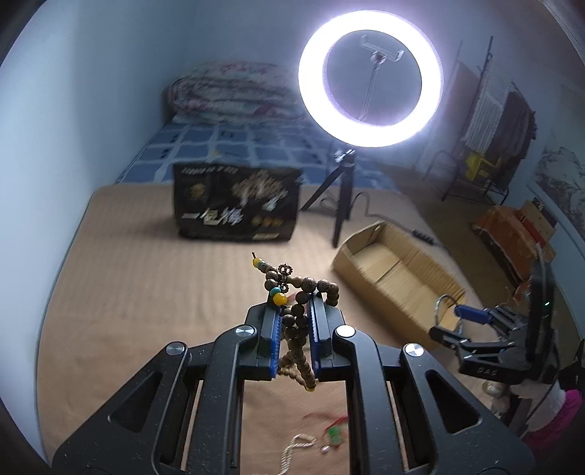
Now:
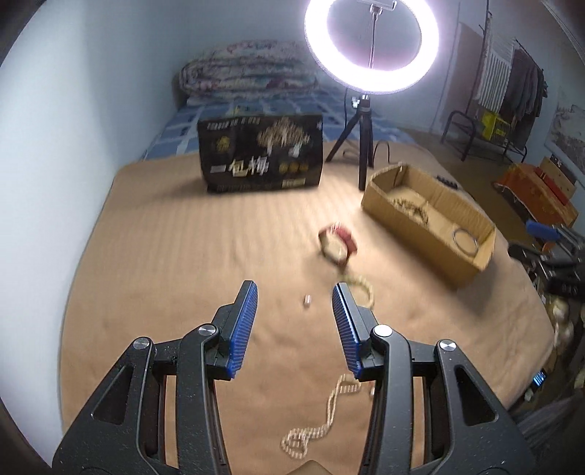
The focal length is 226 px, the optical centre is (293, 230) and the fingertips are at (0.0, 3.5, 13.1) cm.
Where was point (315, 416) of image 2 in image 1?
[271, 466]
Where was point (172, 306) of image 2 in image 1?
[140, 356]
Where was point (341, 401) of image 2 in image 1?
[296, 454]
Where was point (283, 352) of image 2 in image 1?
[245, 409]
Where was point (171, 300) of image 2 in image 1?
[139, 349]
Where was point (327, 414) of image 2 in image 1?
[282, 465]
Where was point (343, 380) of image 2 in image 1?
[298, 437]
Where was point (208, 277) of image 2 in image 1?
[175, 331]
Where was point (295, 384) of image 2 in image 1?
[253, 437]
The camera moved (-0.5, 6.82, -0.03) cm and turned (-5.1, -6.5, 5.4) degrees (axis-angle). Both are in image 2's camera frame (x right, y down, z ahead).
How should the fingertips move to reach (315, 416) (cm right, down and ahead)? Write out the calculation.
In image 1: (271, 466)
Lens distortion: too large to triangulate
Estimated depth ≈ 18.7 cm
Right of the camera ≈ 2.5 cm
Down from the camera ≈ 20.7 cm
Offset = (right, down, depth) - fingertips = (2.5, 20.7, 18.7) - (0.0, 3.5, 13.1) = (2.5, 17.2, 5.6) cm
Would closing now pinch that exact spot? no
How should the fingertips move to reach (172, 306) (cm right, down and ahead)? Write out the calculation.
In image 1: (140, 356)
Lens distortion: too large to triangulate
Estimated depth ≈ 26.4 cm
Right of the camera ≈ -16.5 cm
Down from the camera ≈ 10.3 cm
Offset = (right, down, depth) - fingertips = (-16.5, 10.3, 26.4) - (0.0, 3.5, 13.1) = (-16.5, 6.8, 13.3) cm
Would closing now pinch that exact spot? no
